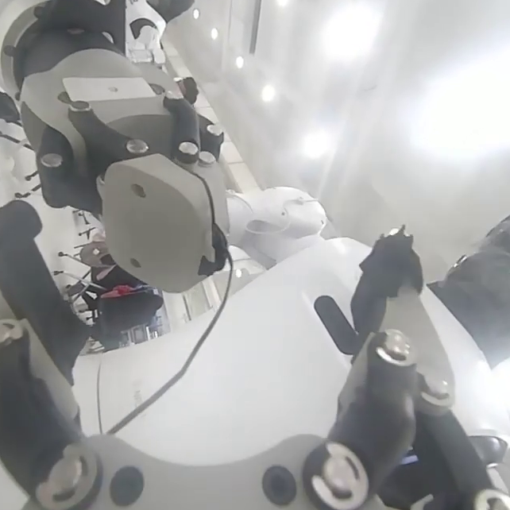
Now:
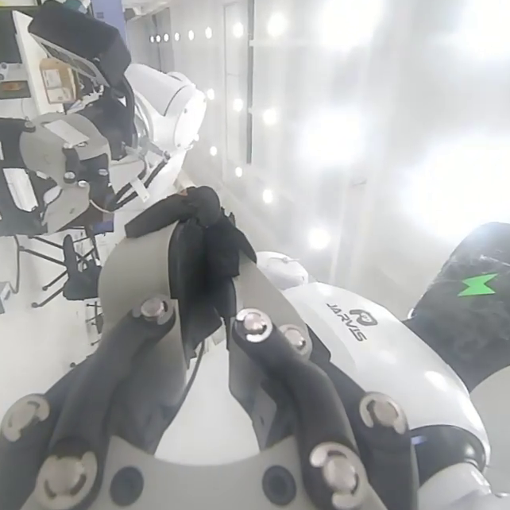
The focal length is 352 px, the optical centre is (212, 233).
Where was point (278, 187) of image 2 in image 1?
[280, 85]
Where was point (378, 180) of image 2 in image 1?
[389, 88]
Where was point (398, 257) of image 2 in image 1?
[391, 174]
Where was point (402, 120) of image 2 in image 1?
[432, 17]
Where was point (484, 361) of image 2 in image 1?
out of view
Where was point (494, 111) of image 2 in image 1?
out of view
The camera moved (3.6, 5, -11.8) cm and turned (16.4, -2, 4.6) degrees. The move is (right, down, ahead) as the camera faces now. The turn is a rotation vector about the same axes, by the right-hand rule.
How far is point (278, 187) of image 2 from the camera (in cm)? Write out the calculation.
In image 1: (280, 85)
Lens distortion: small
Corrected for the turn = (280, 85) rotated by (-16.4, 2, -4.6) degrees = (280, 188)
Parallax in x = 280 - 278 = 2 px, too small to triangulate
Estimated depth ≈ 790.5 cm
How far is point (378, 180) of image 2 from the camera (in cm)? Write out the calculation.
In image 1: (389, 88)
Lens distortion: small
Corrected for the turn = (389, 88) rotated by (-16.4, 2, -4.6) degrees = (383, 182)
Parallax in x = 383 - 378 = 5 px, too small to triangulate
Estimated depth ≈ 629.8 cm
